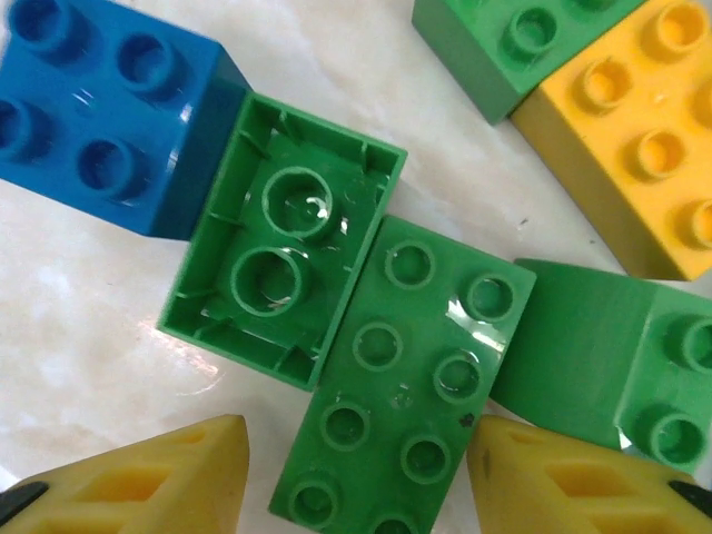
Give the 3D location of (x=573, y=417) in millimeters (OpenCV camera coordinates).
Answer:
(40, 27, 79)

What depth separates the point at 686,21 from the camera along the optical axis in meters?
0.081

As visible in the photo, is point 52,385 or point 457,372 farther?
point 52,385

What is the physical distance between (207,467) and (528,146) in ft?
0.306

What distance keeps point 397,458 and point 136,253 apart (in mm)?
75

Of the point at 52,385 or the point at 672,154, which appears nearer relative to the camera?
the point at 672,154

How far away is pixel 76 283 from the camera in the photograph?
105 mm

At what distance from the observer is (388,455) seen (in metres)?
0.081

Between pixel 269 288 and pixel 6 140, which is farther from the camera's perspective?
pixel 269 288

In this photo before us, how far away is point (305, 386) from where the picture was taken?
0.080 meters

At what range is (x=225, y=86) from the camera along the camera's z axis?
78mm

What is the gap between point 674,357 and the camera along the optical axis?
0.071 m

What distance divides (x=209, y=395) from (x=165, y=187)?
5.4 cm

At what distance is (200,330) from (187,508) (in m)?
0.034

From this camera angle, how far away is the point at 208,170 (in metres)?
0.083

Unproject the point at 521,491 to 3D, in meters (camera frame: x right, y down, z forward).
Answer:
(0.025, 0.034, 0.066)

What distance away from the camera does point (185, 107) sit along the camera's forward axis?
7.1 centimetres
